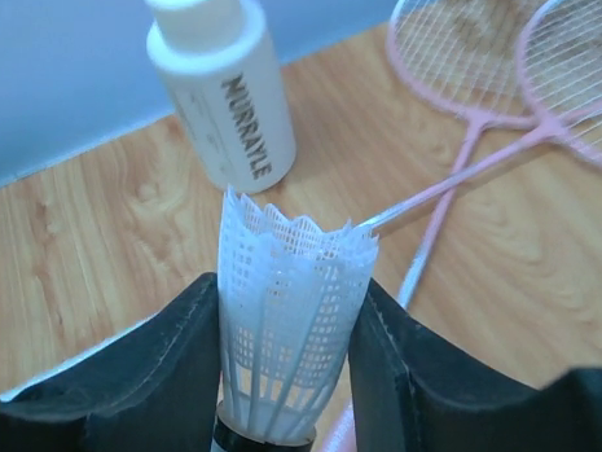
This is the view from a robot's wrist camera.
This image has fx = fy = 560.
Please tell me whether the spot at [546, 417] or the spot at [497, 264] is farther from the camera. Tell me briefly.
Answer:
My answer is the spot at [497, 264].
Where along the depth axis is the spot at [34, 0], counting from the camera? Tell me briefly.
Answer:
The spot at [34, 0] sits about 0.393m away.
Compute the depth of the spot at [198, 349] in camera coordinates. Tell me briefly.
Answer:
That's 0.110m.
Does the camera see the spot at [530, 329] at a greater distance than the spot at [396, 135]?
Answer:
No.
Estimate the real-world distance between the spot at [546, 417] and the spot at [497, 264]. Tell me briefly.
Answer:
It comes to 0.321m.
